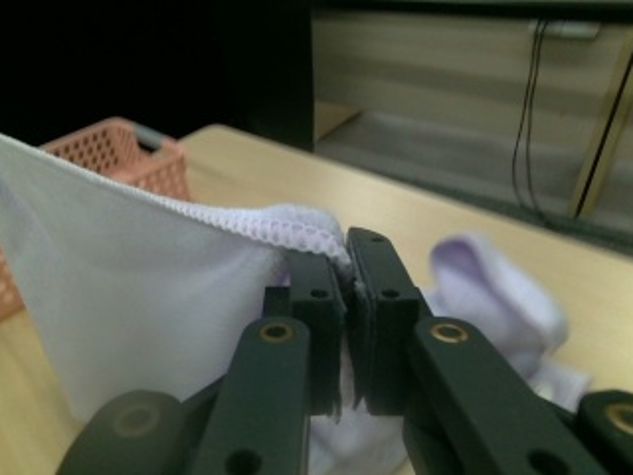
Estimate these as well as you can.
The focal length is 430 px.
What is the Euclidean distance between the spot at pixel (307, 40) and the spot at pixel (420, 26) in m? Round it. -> About 0.4 metres apart.
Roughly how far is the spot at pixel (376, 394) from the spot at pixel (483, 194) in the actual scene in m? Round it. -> 1.7 metres or so.
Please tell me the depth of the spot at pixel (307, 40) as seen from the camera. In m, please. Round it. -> It's roughly 1.3 metres from the lens.
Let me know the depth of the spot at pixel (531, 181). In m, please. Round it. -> Its depth is about 1.6 metres.
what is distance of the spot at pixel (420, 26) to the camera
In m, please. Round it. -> About 1.4 metres.
